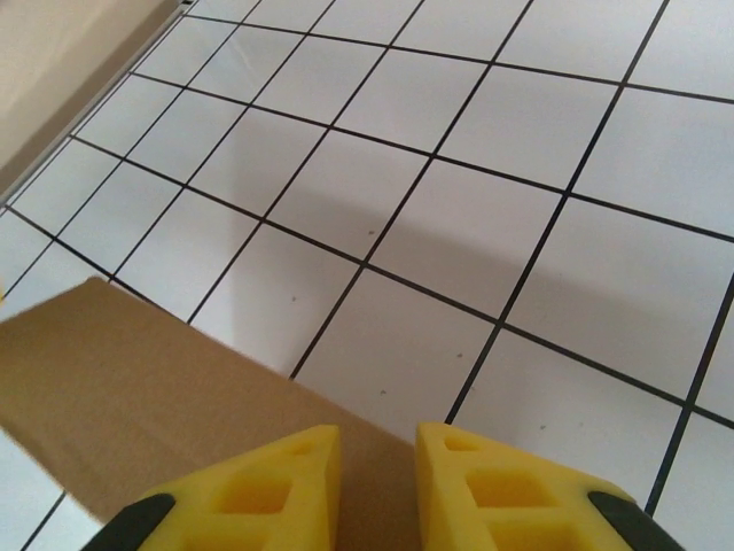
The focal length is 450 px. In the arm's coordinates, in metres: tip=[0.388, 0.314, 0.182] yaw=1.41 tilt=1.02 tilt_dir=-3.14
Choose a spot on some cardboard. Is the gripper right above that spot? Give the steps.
Cardboard: pixel (127, 380)
Where the gripper would land: (386, 454)
Error right in the image ~ -0.076 m
Error up in the image ~ 0.025 m
Image right, in the arm's axes = (cos(yaw), sin(yaw)) = (cos(1.41), sin(1.41)) = (0.160, 0.987)
Image up, in the arm's axes = (-sin(yaw), cos(yaw)) = (-0.987, 0.160)
Move = error right * image right + error up * image up = -0.076 * (0.160, 0.987) + 0.025 * (-0.987, 0.160) = (-0.037, -0.071) m
New position = tip + move = (0.388, 0.314) + (-0.037, -0.071) = (0.351, 0.243) m
Length of the move = sqrt((-0.037)**2 + (-0.071)**2) = 0.080 m
Lined up (within 0.02 m)? 0.080 >= 0.02, so no
